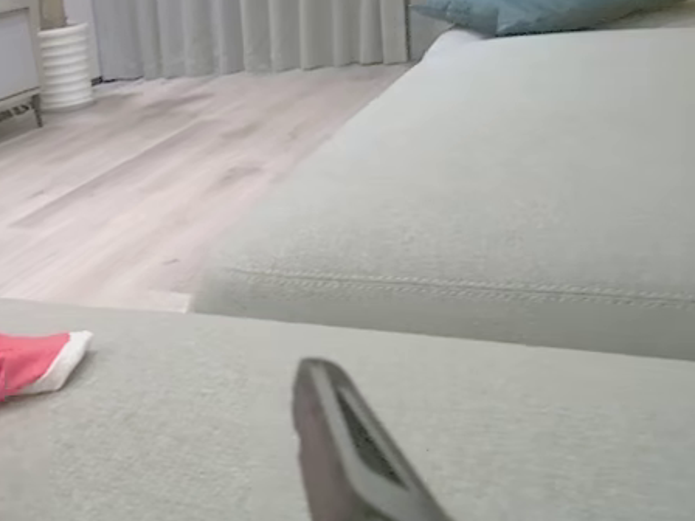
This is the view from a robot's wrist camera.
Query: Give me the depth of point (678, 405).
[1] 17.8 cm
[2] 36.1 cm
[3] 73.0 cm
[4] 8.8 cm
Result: [2] 36.1 cm
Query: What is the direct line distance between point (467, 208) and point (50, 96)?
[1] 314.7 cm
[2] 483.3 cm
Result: [1] 314.7 cm
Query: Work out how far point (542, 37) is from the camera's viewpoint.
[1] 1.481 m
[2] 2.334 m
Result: [1] 1.481 m
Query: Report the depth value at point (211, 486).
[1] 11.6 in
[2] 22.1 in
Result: [1] 11.6 in
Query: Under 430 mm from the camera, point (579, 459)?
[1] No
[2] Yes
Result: [2] Yes
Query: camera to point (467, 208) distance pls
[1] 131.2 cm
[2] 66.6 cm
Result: [2] 66.6 cm
